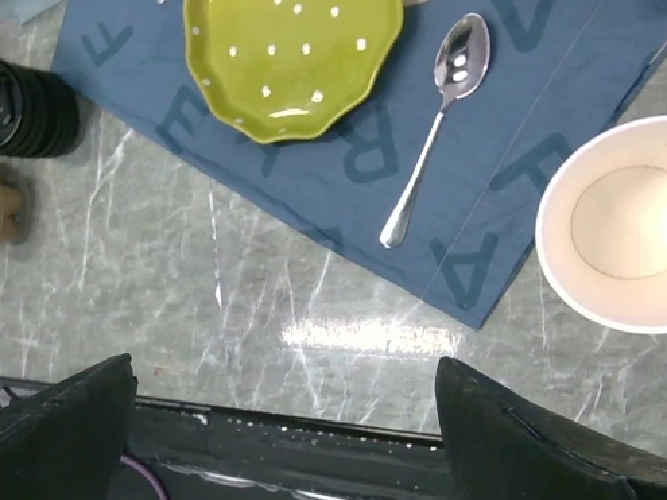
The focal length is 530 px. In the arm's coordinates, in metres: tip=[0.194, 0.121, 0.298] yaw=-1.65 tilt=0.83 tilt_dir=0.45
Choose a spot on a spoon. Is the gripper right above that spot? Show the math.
Spoon: at (462, 58)
Where the gripper would land: (483, 270)
Offset right in the image ≈ -0.019 m
Offset up in the image ≈ 0.148 m
Image right, in the arm's axes = (cos(yaw), sin(yaw)) = (cos(-1.65), sin(-1.65)) = (-0.079, -0.997)
Image up, in the arm's axes = (-sin(yaw), cos(yaw)) = (0.997, -0.079)
Move = offset right × image right + offset up × image up = -0.019 × (-0.079, -0.997) + 0.148 × (0.997, -0.079) = (0.149, 0.007) m
New position = tip + move = (0.194, 0.121) + (0.149, 0.007) = (0.343, 0.128) m
Length of the move = √(0.149² + 0.007²) = 0.149 m
Lined up (within 0.02 m)? 0.149 ≥ 0.02, so no
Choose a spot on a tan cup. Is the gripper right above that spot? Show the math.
Tan cup: at (631, 208)
Where the gripper would land: (483, 270)
Offset right in the image ≈ 0.089 m
Offset up in the image ≈ 0.045 m
Image right, in the arm's axes = (cos(yaw), sin(yaw)) = (cos(-1.65), sin(-1.65)) = (-0.079, -0.997)
Image up, in the arm's axes = (-sin(yaw), cos(yaw)) = (0.997, -0.079)
Move = offset right × image right + offset up × image up = 0.089 × (-0.079, -0.997) + 0.045 × (0.997, -0.079) = (0.038, -0.092) m
New position = tip + move = (0.194, 0.121) + (0.038, -0.092) = (0.232, 0.029) m
Length of the move = √(0.038² + (-0.092)²) = 0.100 m
Lined up (within 0.02 m)? 0.100 ≥ 0.02, so no
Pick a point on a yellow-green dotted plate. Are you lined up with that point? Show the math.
Yellow-green dotted plate: at (283, 58)
Where the gripper would land: (483, 270)
Offset right in the image ≈ -0.165 m
Offset up in the image ≈ 0.166 m
Image right, in the arm's axes = (cos(yaw), sin(yaw)) = (cos(-1.65), sin(-1.65)) = (-0.079, -0.997)
Image up, in the arm's axes = (-sin(yaw), cos(yaw)) = (0.997, -0.079)
Move = offset right × image right + offset up × image up = -0.165 × (-0.079, -0.997) + 0.166 × (0.997, -0.079) = (0.179, 0.151) m
New position = tip + move = (0.194, 0.121) + (0.179, 0.151) = (0.373, 0.272) m
Length of the move = √(0.179² + 0.151²) = 0.234 m
Lined up (within 0.02 m)? 0.234 ≥ 0.02, so no
